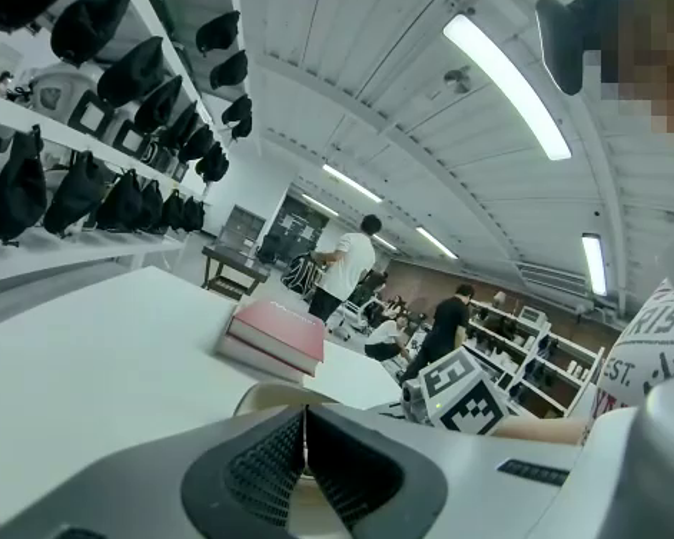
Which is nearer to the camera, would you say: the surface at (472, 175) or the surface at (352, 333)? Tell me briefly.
The surface at (472, 175) is the nearer one.
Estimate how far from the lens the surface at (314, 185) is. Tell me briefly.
Close to 4.58 metres.
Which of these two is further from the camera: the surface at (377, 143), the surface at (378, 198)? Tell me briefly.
It would be the surface at (378, 198).
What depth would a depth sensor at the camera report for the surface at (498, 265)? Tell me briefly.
Approximately 4.12 metres.
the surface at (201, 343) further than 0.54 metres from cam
no
